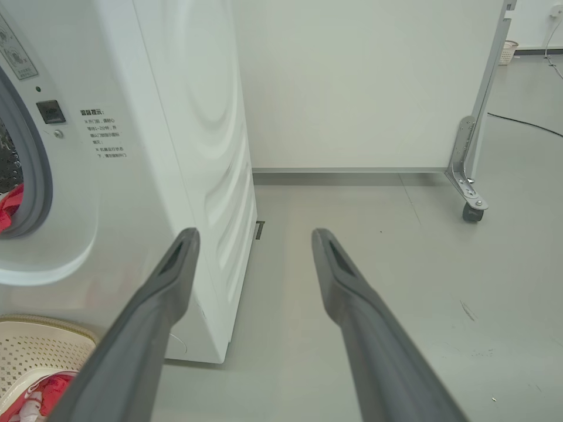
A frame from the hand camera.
Input: I need to know which is nearer the camera, the point at (169, 98) or the point at (314, 142). Reply in plain English.
Output: The closer one is the point at (169, 98).
Input: what depth is the point at (346, 15) at
No need to be exact. Reply in plain English.
Output: I'd estimate 29 inches.
Input: how far away is the point at (33, 398) from the camera in this shot
No need to be exact. Reply in plain English.
Output: Roughly 15 inches from the viewpoint.
Input: For this image, determine the depth of the point at (344, 382). No need to be exact. Reply in plain English.
Output: Roughly 20 inches.
Input: What's the range from the camera to the point at (210, 70)? No need to be exact. Reply in plain English.
Output: Roughly 17 inches from the viewpoint.
